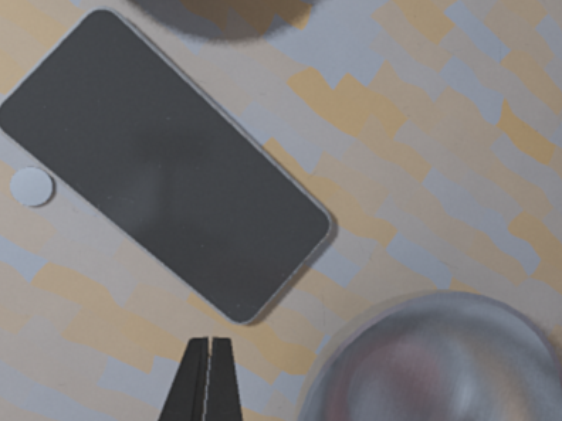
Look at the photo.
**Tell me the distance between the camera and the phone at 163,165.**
Its depth is about 203 millimetres.

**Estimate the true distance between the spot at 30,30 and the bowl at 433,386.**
284 millimetres or so.

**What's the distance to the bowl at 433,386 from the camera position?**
I'd say 262 millimetres.

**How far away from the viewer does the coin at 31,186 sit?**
Roughly 196 millimetres.

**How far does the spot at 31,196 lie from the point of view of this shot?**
Close to 196 millimetres.

